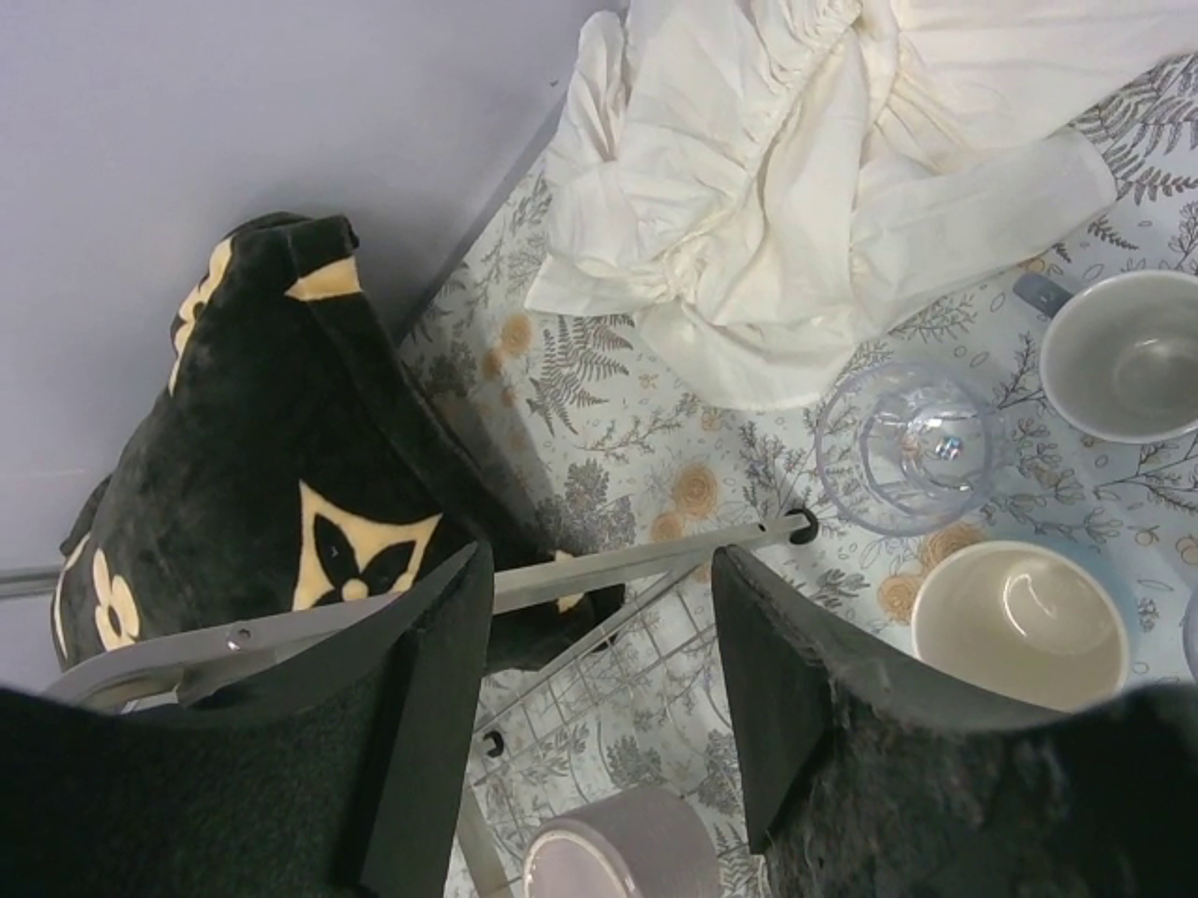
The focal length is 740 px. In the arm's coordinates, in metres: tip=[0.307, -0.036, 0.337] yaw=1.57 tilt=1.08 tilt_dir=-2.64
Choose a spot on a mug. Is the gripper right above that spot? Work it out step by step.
Mug: pixel (1120, 341)
Where the gripper would land: (1020, 498)
Error right in the image ≈ 0.049 m
Error up in the image ≈ 0.077 m
Image right, in the arm's axes = (cos(yaw), sin(yaw)) = (cos(1.57), sin(1.57)) = (0.001, 1.000)
Image up, in the arm's axes = (-sin(yaw), cos(yaw)) = (-1.000, 0.001)
Move = error right × image right + error up × image up = 0.049 × (0.001, 1.000) + 0.077 × (-1.000, 0.001) = (-0.077, 0.049) m
Target = tip + move = (0.307, -0.036) + (-0.077, 0.049) = (0.230, 0.013) m
Distance to move = √((-0.077)² + 0.049²) = 0.091 m
Lined up (within 0.02 m)? 0.091 ≥ 0.02, so no
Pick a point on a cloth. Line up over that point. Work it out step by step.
Cloth: pixel (779, 173)
Where the gripper would land: (1020, 498)
Error right in the image ≈ -0.104 m
Error up in the image ≈ 0.183 m
Image right, in the arm's axes = (cos(yaw), sin(yaw)) = (cos(1.57), sin(1.57)) = (0.001, 1.000)
Image up, in the arm's axes = (-sin(yaw), cos(yaw)) = (-1.000, 0.001)
Move = error right × image right + error up × image up = -0.104 × (0.001, 1.000) + 0.183 × (-1.000, 0.001) = (-0.183, -0.104) m
Target = tip + move = (0.307, -0.036) + (-0.183, -0.104) = (0.124, -0.140) m
Distance to move = √((-0.183)² + (-0.104)²) = 0.210 m
Lined up before moving (within 0.02 m)? 0.210 ≥ 0.02, so no
